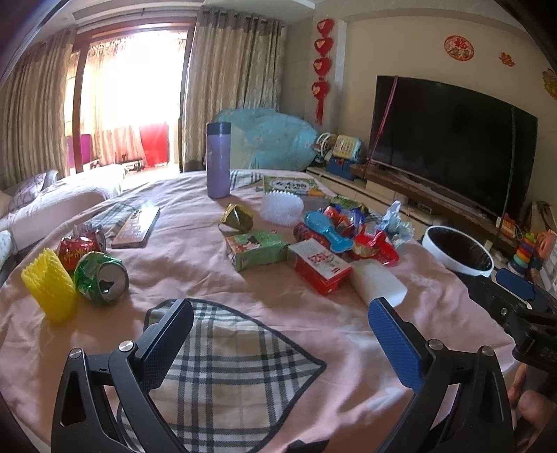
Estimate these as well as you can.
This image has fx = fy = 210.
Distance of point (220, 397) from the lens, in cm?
14.9 cm

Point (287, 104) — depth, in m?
2.211 m

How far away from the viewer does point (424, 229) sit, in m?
1.086 m

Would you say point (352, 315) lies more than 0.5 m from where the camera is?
nope

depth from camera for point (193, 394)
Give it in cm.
14.6 cm

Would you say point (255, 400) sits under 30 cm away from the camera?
yep

